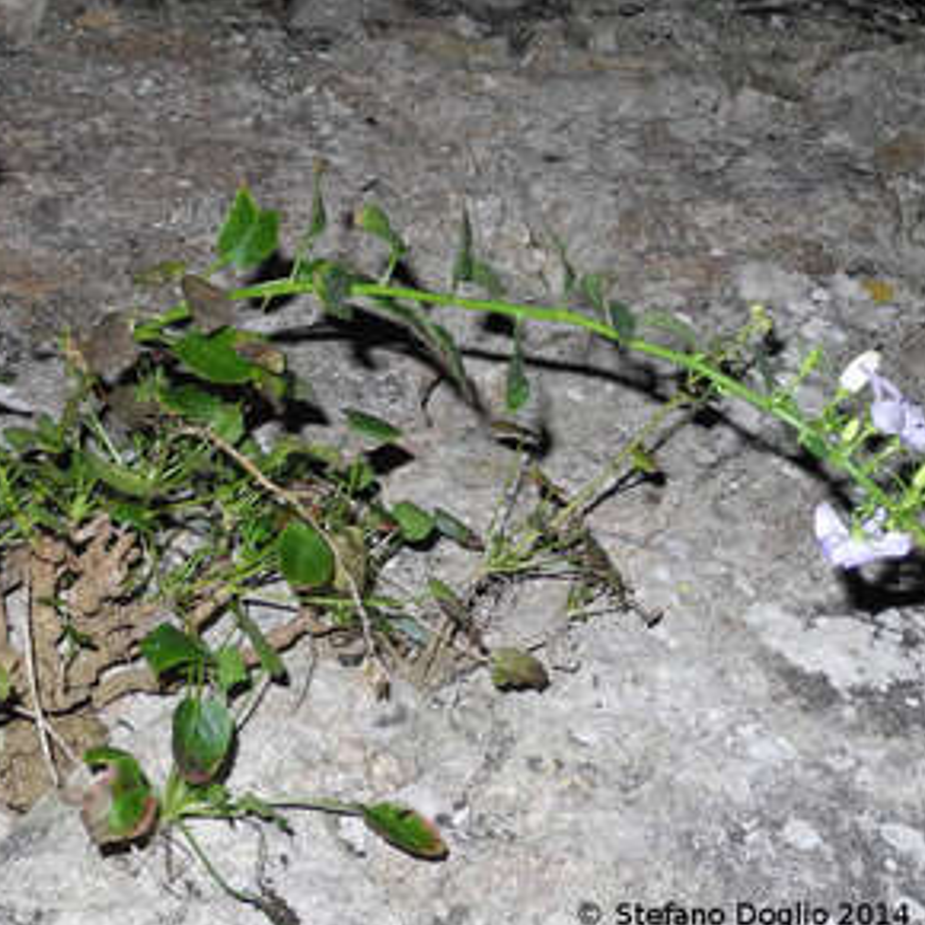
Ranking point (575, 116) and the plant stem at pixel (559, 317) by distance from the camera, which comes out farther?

point (575, 116)

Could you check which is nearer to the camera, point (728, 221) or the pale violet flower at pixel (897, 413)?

the pale violet flower at pixel (897, 413)

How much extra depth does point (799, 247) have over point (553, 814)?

22.6 centimeters

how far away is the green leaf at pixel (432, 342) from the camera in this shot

58.7 centimeters

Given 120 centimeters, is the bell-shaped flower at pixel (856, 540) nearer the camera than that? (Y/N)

Y

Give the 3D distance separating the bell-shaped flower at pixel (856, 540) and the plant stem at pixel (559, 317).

9.7 centimeters

